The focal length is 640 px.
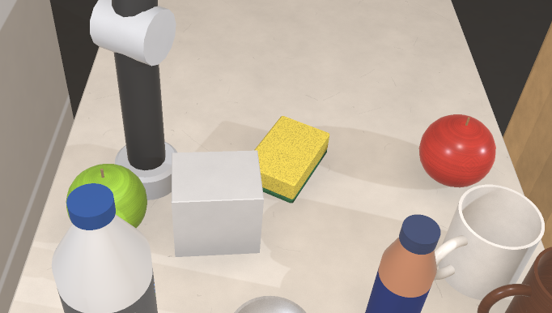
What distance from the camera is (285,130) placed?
2.442 ft

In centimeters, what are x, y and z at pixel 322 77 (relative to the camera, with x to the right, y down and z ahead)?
(6.4, -10.8, 87.6)

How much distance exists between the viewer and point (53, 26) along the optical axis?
1.32m

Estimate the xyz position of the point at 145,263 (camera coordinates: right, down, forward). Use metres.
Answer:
(-0.094, 0.076, 0.458)

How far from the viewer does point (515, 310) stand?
0.57 m

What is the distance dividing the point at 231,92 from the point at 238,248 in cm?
26.5

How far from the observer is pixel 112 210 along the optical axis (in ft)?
1.38

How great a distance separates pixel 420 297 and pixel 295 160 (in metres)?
0.24

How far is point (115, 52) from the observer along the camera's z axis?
23.03 inches

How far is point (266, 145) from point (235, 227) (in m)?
0.14

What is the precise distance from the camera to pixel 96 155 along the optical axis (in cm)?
73.9

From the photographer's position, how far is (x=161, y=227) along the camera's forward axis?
66.9 centimetres

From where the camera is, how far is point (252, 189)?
603 millimetres

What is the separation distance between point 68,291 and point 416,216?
10.46 inches
